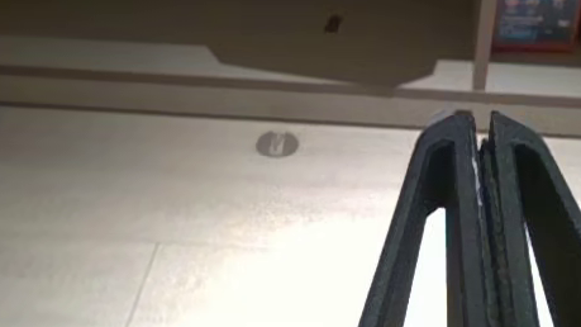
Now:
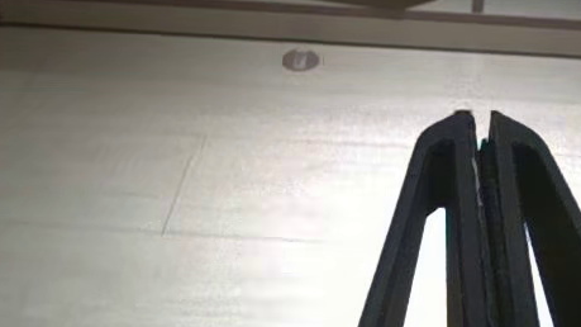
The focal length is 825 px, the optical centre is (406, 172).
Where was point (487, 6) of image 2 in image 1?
[491, 83]
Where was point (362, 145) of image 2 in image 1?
[346, 249]
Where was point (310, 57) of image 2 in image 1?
[289, 140]
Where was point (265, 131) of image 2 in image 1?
[234, 236]
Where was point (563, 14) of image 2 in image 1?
[577, 92]
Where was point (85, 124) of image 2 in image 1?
[25, 229]
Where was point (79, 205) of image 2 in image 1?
out of view
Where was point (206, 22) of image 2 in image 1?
[171, 99]
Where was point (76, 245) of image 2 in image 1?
out of view
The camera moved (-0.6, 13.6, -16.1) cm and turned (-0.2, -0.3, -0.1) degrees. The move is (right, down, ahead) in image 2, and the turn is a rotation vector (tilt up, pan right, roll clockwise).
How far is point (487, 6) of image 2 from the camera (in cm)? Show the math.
Same point in image 1: (491, 83)
Lens distortion: small
Corrected for the turn = (491, 83) rotated by (0.2, 0.3, 0.1) degrees = (496, 80)
Parallax in y = 80 − 6 = 74 px
Pixels from centre = 80 − 172 = -92 px
Depth = (focal length × move down − pixels from centre × move ahead) / parallax = (825 × 13.6 − (-92) × (-16.1)) / 74 = (11220 − 1481.2) / 74 = 9738.8 / 74 = 131.6 cm
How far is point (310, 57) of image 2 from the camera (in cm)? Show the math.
Same point in image 1: (289, 140)
Lens distortion: small
Corrected for the turn = (289, 140) rotated by (0.2, 0.3, 0.1) degrees = (293, 137)
Parallax in y = 137 − 57 = 80 px
Pixels from centre = 137 − 172 = -35 px
Depth = (focal length × move down − pixels from centre × move ahead) / parallax = (825 × 13.6 − (-35) × (-16.1)) / 80 = (11220 − 563.5) / 80 = 10656.5 / 80 = 133.2 cm
